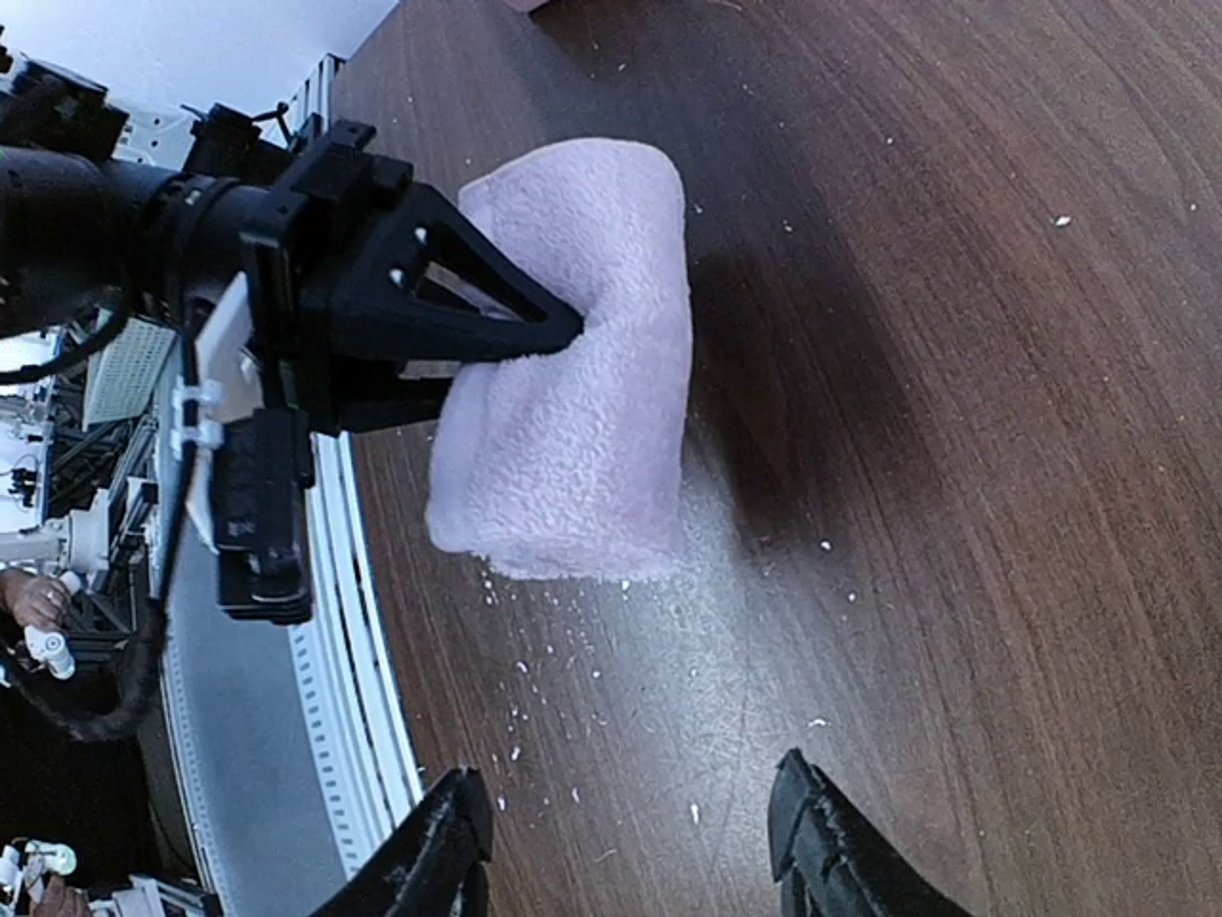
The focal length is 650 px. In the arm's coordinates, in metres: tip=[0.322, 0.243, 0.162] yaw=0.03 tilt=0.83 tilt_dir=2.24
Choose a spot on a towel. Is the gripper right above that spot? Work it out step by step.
Towel: at (558, 447)
Where the gripper would land: (859, 679)
Gap right in the picture ≈ -0.053 m
Gap up in the picture ≈ 0.075 m
Picture right, in the arm's axes = (cos(yaw), sin(yaw)) = (cos(0.03), sin(0.03)) = (1.000, 0.030)
Picture up, in the arm's axes = (-sin(yaw), cos(yaw)) = (-0.030, 1.000)
Move = gap right × picture right + gap up × picture up = -0.053 × (1.000, 0.030) + 0.075 × (-0.030, 1.000) = (-0.055, 0.073) m
Target = tip + move = (0.322, 0.243) + (-0.055, 0.073) = (0.267, 0.316) m
Distance to move = √((-0.055)² + 0.073²) = 0.091 m
Lined up (within 0.02 m)? 0.091 ≥ 0.02, so no
